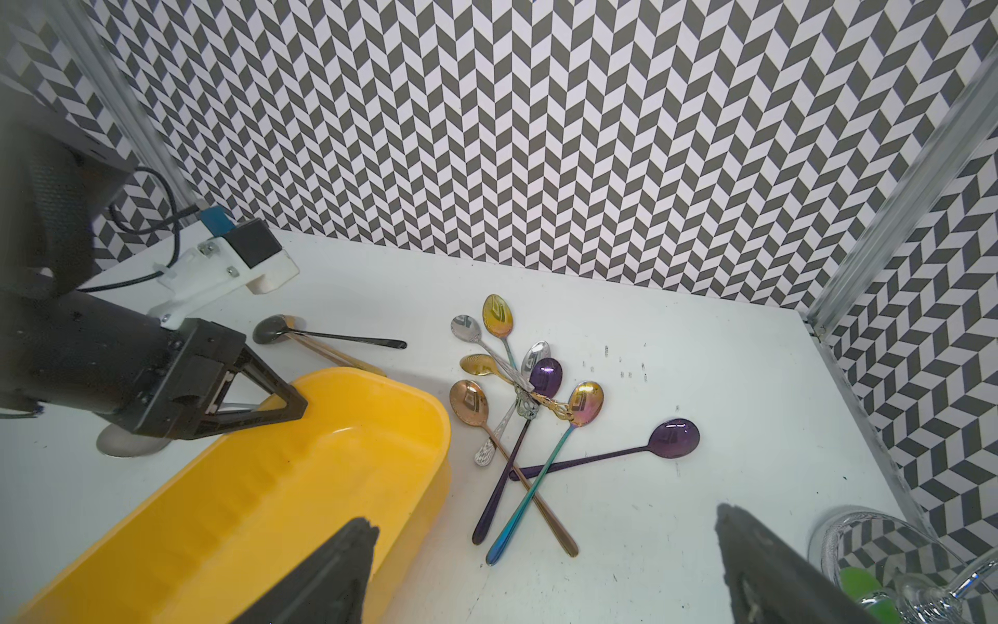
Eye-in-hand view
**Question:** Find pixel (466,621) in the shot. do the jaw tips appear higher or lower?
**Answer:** higher

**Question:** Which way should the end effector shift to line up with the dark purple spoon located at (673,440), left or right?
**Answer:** right

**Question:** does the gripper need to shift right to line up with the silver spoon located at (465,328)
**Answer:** no

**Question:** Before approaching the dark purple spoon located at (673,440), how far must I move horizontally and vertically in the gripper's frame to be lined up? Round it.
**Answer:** right 6 inches, then down 7 inches

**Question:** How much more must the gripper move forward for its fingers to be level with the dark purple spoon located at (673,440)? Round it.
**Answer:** 9 inches

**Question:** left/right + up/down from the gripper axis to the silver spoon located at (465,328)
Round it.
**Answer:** left 3 inches, then down 5 inches

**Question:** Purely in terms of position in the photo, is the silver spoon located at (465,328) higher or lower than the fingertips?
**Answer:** higher

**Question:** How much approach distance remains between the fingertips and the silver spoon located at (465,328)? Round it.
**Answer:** 15 inches

